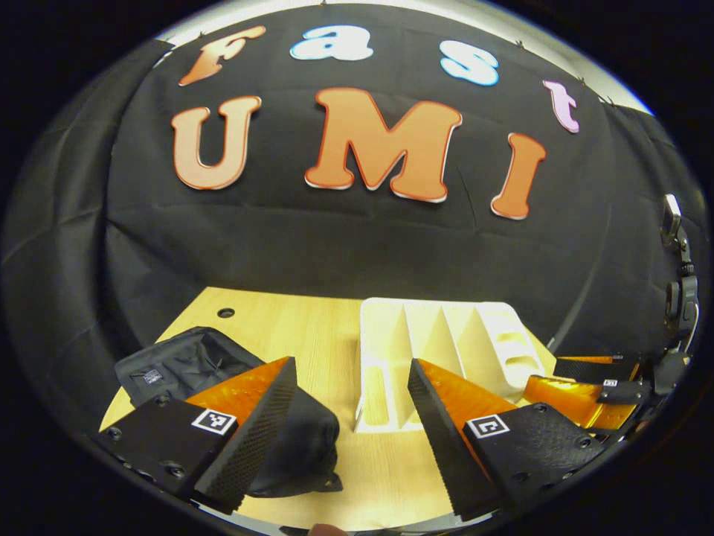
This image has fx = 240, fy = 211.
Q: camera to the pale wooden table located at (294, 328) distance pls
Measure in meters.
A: Roughly 0.619 m from the viewpoint.
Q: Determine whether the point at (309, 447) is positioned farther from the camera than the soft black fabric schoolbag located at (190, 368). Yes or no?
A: No
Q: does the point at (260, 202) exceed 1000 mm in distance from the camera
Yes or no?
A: No
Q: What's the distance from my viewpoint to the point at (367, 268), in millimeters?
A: 725 mm from the camera.
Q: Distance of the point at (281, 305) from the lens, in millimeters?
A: Looks like 720 mm.
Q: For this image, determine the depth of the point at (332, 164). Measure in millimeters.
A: It's 563 mm away.
